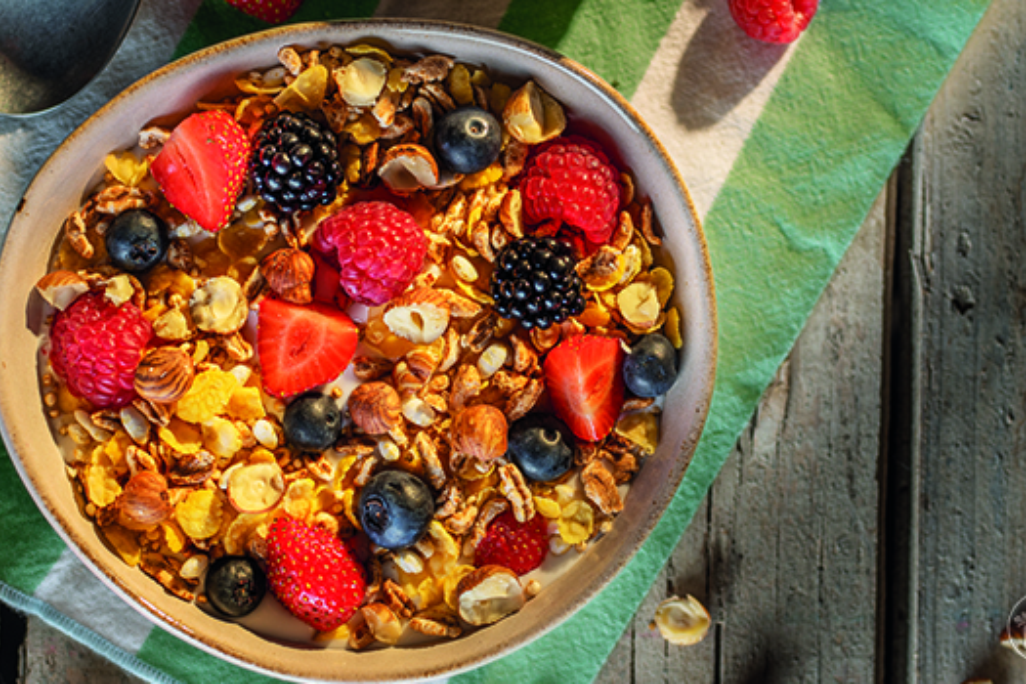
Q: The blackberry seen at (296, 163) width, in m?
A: 0.019
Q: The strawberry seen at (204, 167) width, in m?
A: 0.020
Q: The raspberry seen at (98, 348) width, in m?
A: 0.021
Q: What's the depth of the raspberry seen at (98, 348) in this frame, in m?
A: 0.291
